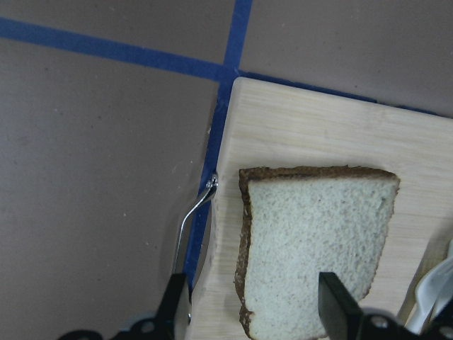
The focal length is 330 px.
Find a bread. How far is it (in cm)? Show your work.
Pixel: (313, 219)
Endpoints: (239, 250), (379, 256)
Apparent size = √((379 - 239)² + (256 - 250)²) = 140 px
True size ≈ 10.0 cm
Depth = focal length × true size / apparent size = 330 × 10.0 / 140 = 23.6 cm
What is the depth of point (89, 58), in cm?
18.1
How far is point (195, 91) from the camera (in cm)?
19.9
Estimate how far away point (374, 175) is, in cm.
21.3
